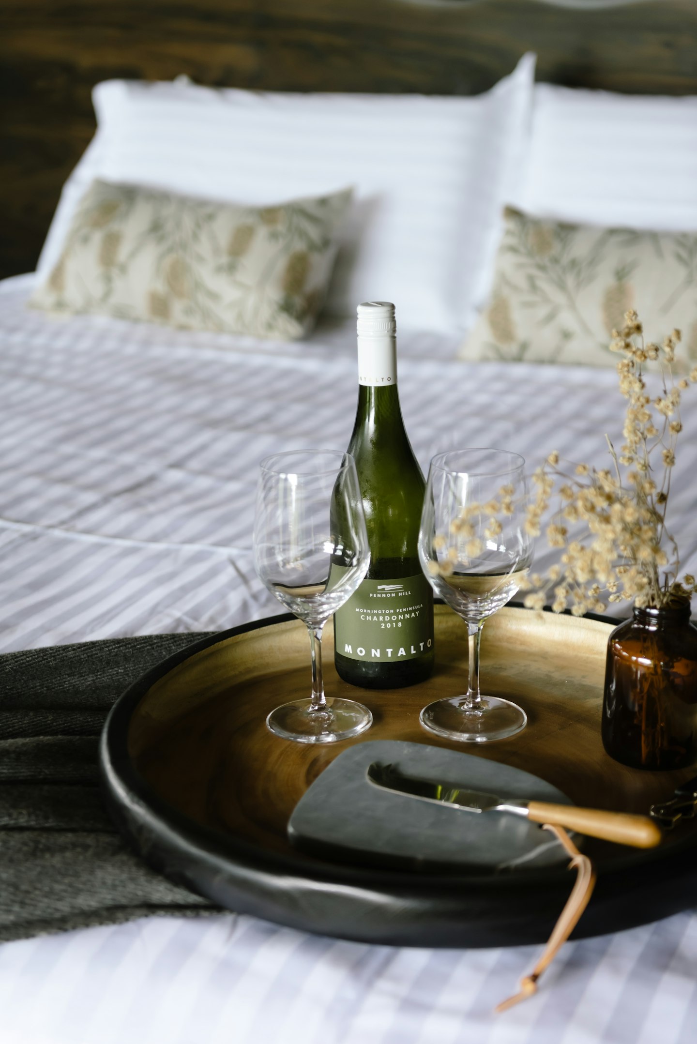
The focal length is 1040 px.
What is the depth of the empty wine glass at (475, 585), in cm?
79.0
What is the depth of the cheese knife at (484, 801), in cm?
62.7
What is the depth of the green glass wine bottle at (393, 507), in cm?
88.5
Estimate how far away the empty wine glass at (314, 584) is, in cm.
80.0
